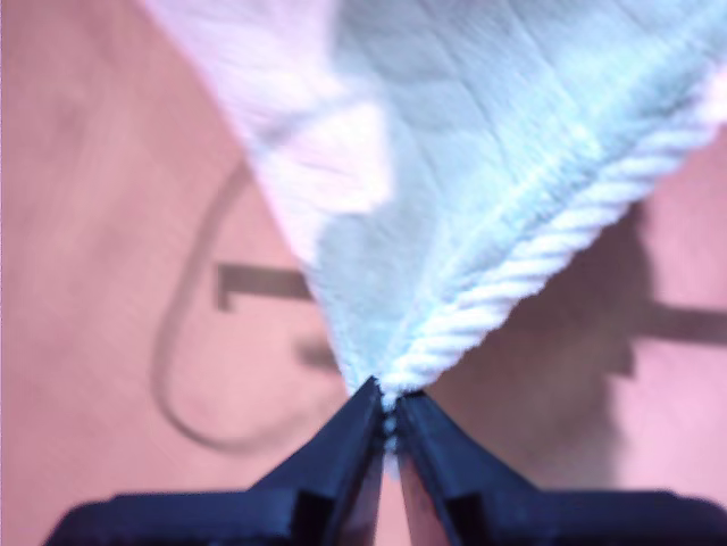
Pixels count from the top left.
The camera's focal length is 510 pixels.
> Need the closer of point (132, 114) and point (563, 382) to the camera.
It looks like point (563, 382) is nearer.
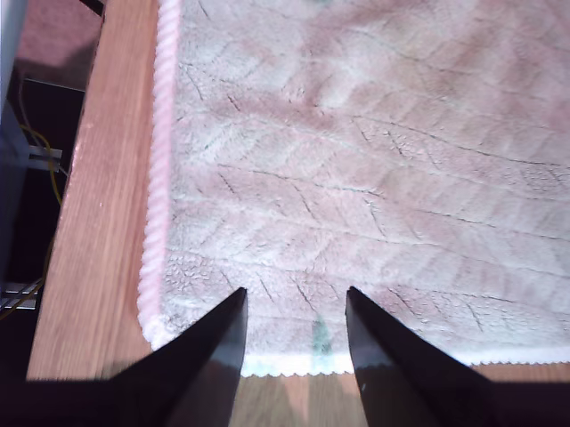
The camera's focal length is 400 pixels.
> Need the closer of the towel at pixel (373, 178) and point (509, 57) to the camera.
It looks like the towel at pixel (373, 178) is nearer.
